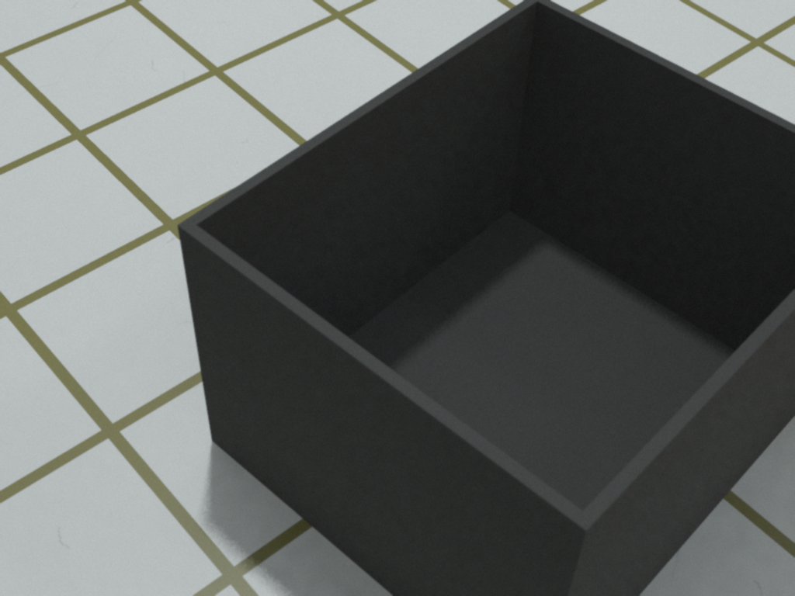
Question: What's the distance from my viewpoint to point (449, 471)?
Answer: Approximately 22.1cm.

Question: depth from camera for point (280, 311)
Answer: Approximately 23.4cm.

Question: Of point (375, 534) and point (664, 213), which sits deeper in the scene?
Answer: Point (664, 213).

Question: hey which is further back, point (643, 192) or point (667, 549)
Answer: Point (643, 192).

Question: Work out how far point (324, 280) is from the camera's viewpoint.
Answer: Approximately 29.8cm.

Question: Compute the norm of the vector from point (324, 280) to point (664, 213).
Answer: Approximately 9.4cm.

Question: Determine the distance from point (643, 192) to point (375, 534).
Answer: Approximately 12.1cm.

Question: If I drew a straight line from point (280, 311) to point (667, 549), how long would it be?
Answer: Approximately 10.9cm.

